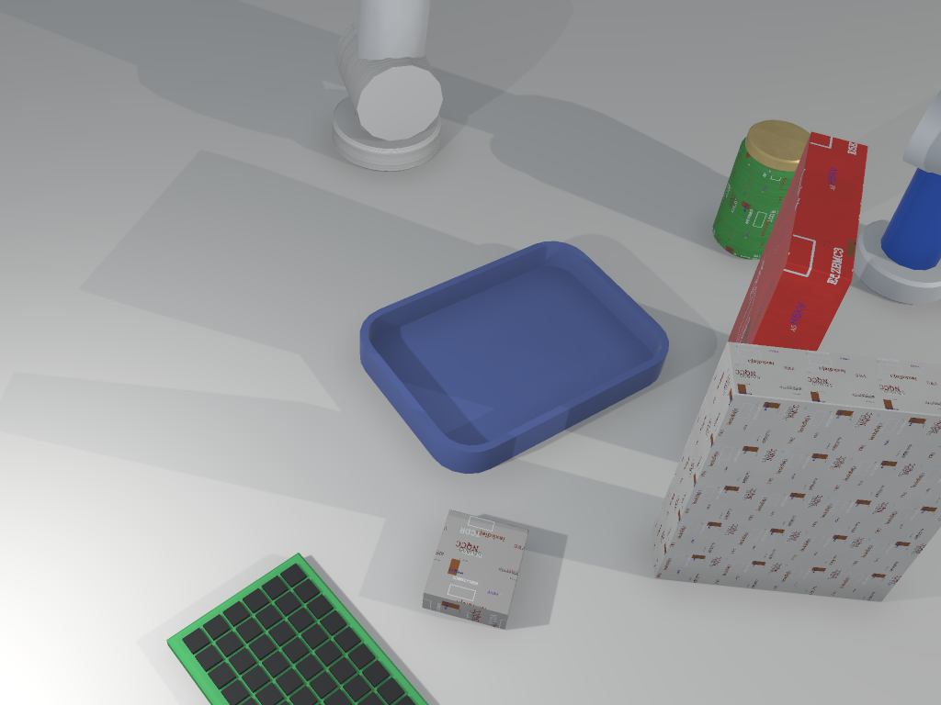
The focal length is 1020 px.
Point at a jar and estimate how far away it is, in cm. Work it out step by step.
Position in the image: (758, 186)
Endpoints: (729, 253), (782, 121)
Apparent size = sqrt((782 - 729)**2 + (253 - 121)**2) = 142 px
True size ~ 16.1 cm
Depth = focal length * true size / apparent size = 1020 * 16.1 / 142 = 115.6 cm
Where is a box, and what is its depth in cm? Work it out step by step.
Position in the image: (475, 569)
Endpoints: (462, 618), (488, 520)
Apparent size = sqrt((488 - 462)**2 + (618 - 520)**2) = 101 px
True size ~ 9.0 cm
Depth = focal length * true size / apparent size = 1020 * 9.0 / 101 = 90.9 cm
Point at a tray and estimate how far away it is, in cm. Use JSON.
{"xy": [510, 354], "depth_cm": 108.0}
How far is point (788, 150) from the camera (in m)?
1.120
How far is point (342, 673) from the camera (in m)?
0.818
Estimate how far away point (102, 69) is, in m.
1.367
